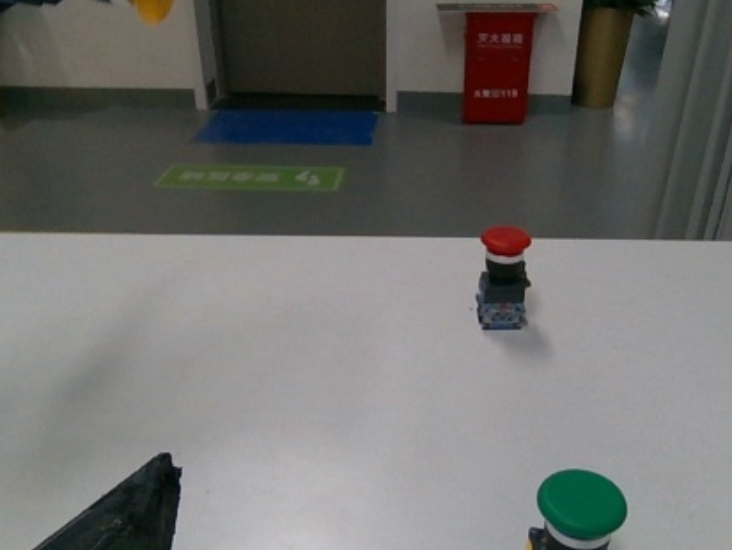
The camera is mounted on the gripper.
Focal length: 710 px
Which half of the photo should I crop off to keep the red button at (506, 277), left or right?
left
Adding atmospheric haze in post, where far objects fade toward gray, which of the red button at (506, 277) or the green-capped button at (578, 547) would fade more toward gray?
the red button
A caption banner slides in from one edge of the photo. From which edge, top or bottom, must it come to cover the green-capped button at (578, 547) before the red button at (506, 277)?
bottom
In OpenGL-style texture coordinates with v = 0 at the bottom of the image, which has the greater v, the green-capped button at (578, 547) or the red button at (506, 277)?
the red button
